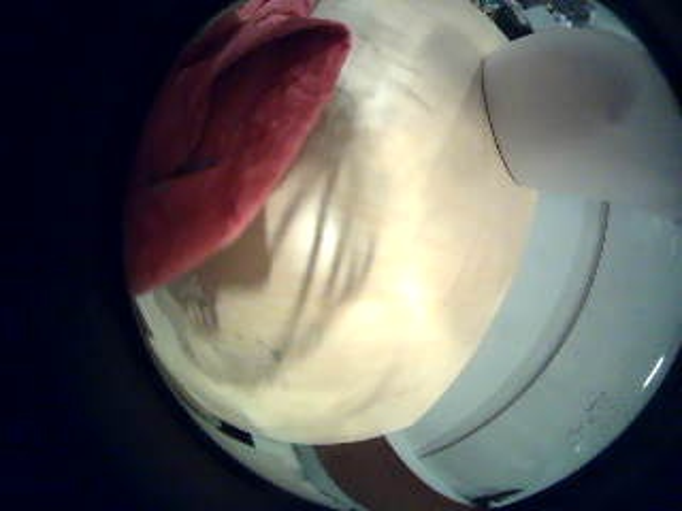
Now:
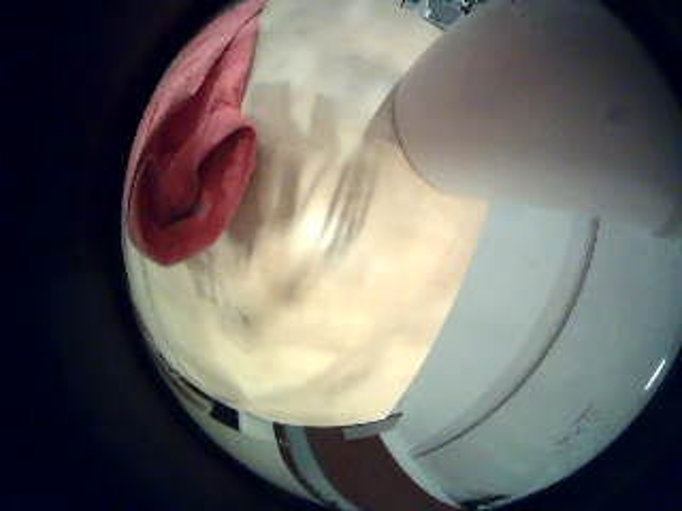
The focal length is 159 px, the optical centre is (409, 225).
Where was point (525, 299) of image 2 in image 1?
[537, 298]
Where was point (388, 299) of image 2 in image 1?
[460, 303]
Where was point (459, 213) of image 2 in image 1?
[522, 208]
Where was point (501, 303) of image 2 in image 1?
[513, 303]
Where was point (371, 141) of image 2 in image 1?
[470, 112]
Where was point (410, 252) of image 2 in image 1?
[488, 247]
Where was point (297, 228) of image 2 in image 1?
[379, 209]
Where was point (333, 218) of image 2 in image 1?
[429, 198]
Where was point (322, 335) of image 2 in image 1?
[382, 359]
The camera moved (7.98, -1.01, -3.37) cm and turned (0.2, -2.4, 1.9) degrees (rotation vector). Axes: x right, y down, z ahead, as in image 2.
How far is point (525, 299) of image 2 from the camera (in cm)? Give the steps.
Match in image 1: (537, 298)
Lens distortion: too large to triangulate
Estimated depth ~ 46.5 cm
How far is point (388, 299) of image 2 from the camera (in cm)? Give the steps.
Match in image 1: (460, 303)
Lens distortion: too large to triangulate
Estimated depth ~ 16.9 cm
